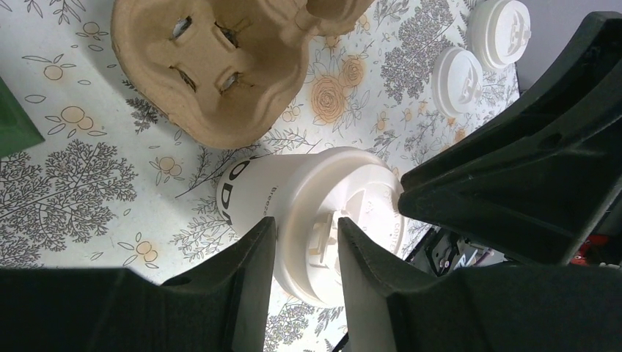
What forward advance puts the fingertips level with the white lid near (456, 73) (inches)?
About 10.6 inches.
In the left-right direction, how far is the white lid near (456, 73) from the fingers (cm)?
18.1 centimetres right, roughly.
